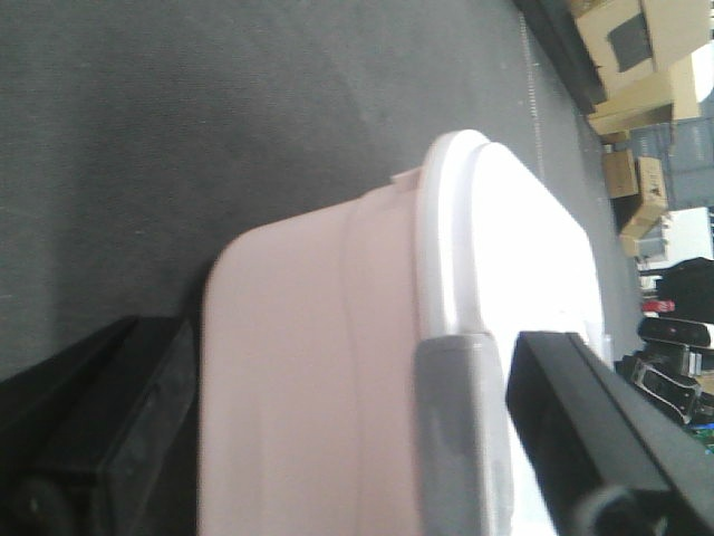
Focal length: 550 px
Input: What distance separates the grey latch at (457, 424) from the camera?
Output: around 136 mm
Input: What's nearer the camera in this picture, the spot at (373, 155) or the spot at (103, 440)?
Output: the spot at (103, 440)
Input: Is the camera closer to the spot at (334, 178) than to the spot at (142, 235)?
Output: nope
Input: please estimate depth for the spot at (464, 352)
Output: around 136 mm
